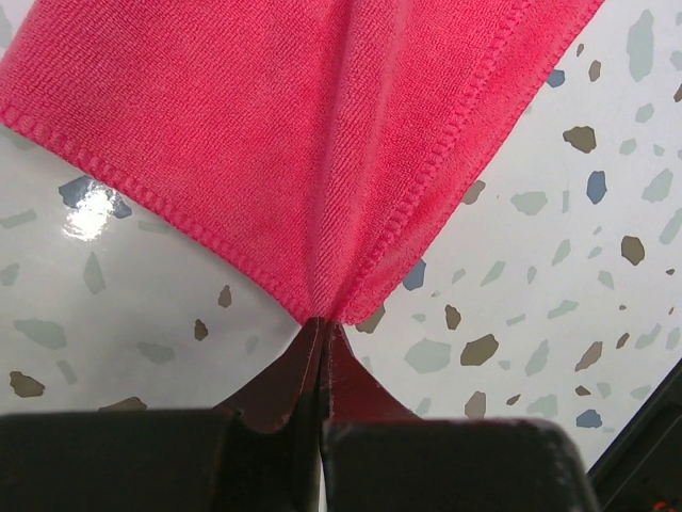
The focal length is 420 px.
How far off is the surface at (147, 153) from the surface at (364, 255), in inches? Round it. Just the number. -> 3
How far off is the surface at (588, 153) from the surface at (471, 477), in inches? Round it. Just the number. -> 8
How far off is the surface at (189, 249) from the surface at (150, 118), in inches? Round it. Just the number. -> 2
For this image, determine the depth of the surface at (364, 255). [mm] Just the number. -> 149
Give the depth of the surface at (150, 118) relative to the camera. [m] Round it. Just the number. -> 0.13
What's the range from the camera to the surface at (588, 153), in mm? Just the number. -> 191
